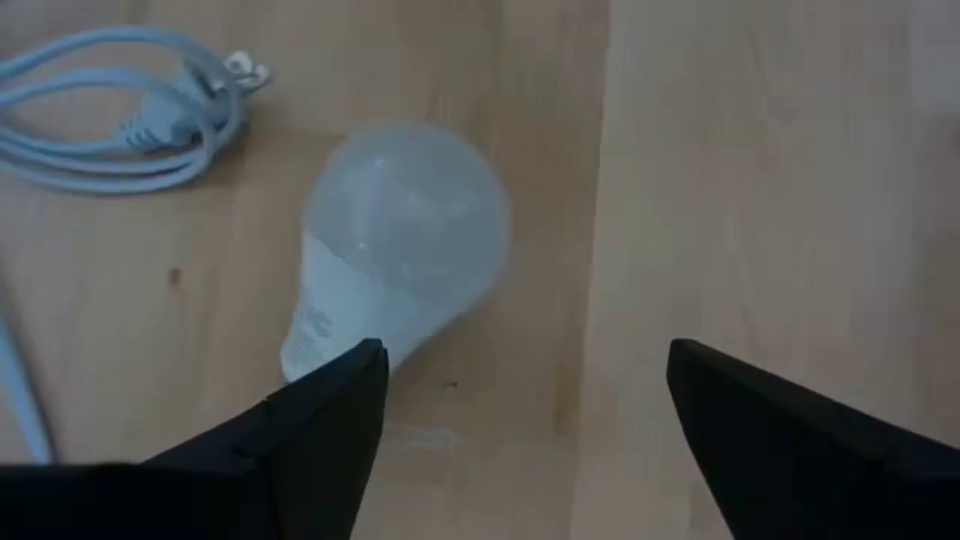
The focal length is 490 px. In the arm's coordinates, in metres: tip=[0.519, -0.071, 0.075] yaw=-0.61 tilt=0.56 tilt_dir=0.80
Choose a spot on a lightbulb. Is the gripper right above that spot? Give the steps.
Lightbulb: pixel (398, 234)
Where the gripper would land: (496, 365)
Error right in the image ≈ -0.033 m
Error up in the image ≈ 0.039 m
Image right, in the arm's axes = (cos(yaw), sin(yaw)) = (cos(-0.61), sin(-0.61)) = (0.820, -0.573)
Image up, in the arm's axes = (-sin(yaw), cos(yaw)) = (0.573, 0.820)
Move = error right × image right + error up × image up = -0.033 × (0.820, -0.573) + 0.039 × (0.573, 0.820) = (-0.005, 0.051) m
New position = tip + move = (0.519, -0.071) + (-0.005, 0.051) = (0.514, -0.020) m
Distance to move = √((-0.005)² + 0.051²) = 0.051 m
Lined up (within 0.02 m)? 0.051 ≥ 0.02, so no
